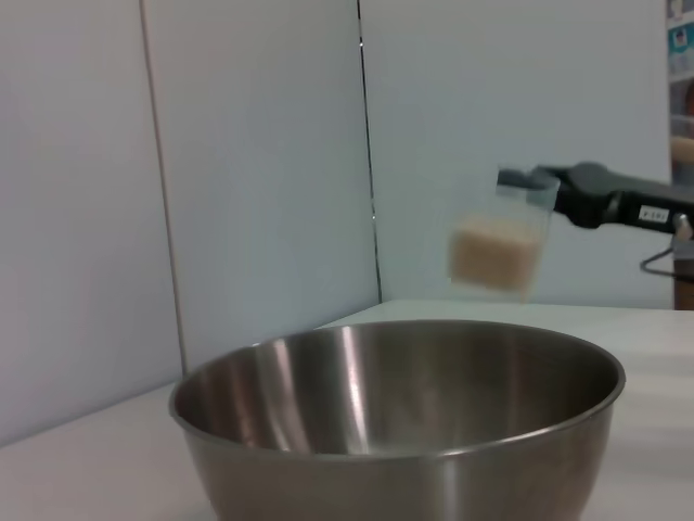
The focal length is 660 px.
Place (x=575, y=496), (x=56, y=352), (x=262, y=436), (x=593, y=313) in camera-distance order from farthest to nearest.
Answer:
(x=593, y=313), (x=56, y=352), (x=262, y=436), (x=575, y=496)

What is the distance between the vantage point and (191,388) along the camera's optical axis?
35.2 cm

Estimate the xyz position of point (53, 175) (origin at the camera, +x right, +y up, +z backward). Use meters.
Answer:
(-0.238, 0.073, -0.555)

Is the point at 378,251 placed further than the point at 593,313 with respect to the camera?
Yes

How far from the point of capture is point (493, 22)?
0.86m

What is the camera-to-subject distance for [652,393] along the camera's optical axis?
52.2cm

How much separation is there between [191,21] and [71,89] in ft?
0.54

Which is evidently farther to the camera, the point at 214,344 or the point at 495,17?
the point at 495,17

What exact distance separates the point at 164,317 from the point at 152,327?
0.02m

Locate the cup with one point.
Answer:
[502, 241]

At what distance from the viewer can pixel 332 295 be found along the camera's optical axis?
0.90m

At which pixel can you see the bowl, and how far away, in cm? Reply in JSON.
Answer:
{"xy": [402, 417], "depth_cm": 43.1}

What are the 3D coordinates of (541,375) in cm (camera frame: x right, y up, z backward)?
(11.7, -6.5, -38.5)

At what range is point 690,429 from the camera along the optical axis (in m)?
0.45

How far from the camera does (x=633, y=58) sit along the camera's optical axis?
0.79 metres

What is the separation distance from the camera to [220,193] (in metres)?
0.71

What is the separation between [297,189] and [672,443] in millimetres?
521

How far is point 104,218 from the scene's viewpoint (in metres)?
0.60

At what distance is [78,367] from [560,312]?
0.56 metres
